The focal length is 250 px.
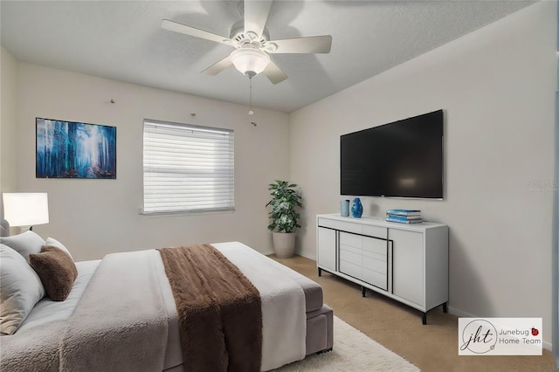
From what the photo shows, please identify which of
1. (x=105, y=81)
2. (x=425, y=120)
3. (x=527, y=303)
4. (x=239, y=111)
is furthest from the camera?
(x=239, y=111)

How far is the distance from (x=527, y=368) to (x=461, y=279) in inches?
30.1

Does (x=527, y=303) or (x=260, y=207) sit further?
(x=260, y=207)

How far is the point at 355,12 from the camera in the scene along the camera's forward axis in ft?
6.68

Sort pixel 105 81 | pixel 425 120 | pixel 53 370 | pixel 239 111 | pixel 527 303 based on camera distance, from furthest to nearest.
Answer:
pixel 239 111, pixel 105 81, pixel 425 120, pixel 527 303, pixel 53 370

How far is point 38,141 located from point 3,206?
813mm

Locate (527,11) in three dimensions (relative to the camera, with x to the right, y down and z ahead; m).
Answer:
(1.96, -1.38, 2.01)

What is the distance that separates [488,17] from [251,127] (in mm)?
3268

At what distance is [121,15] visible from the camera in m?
2.08

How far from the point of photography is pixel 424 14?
207cm

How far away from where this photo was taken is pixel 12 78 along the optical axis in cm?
274

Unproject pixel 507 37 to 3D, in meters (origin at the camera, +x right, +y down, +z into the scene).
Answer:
(1.91, -1.24, 2.12)

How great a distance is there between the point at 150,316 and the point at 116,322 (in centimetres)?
16

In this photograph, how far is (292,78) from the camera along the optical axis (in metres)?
3.26

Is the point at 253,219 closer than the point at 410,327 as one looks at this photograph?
No

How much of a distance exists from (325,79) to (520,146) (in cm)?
214

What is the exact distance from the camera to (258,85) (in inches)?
138

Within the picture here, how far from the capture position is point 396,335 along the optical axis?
6.93ft

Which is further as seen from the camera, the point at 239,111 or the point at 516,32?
the point at 239,111

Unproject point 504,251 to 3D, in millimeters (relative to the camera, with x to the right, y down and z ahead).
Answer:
(1900, 557, 2145)

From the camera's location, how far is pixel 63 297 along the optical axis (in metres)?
1.59

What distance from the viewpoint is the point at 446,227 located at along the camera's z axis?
250cm

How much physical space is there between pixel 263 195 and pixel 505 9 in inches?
145
